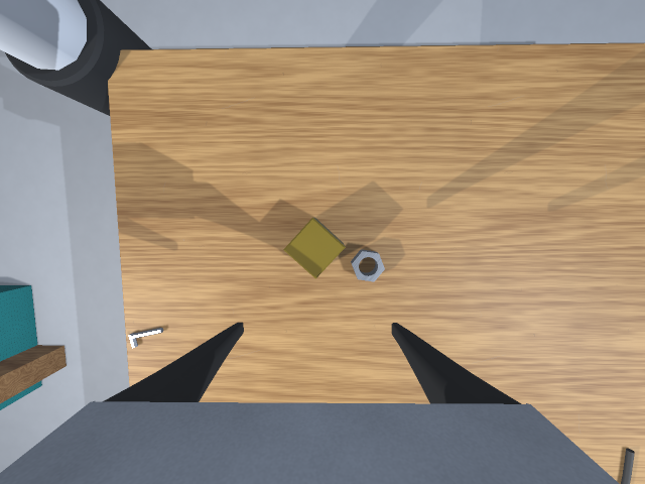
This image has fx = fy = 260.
Is the nut at column 369, row 274 positioned to the left or right of the gripper in this frame? Right
What is the projected distance from the fingertips to the nut at column 369, row 274 along the approach direction? 7.7 centimeters
To line the hand up with the hex key at column 143, row 334, how far left or right, and how far up or down? Left by 17.0 centimeters, down by 4.4 centimeters
How far does the arm still need to advance before the fingertips are even with pixel column 452, row 225? 8.4 centimeters
Would you say the block at column 314, row 247 is less than 14 centimeters from the gripper's fingertips? (Y/N) Y
How far left/right, up/down and in/out from the fingertips is pixel column 551, row 73? Right by 19.9 centimeters, up by 19.1 centimeters, forward by 8.1 centimeters
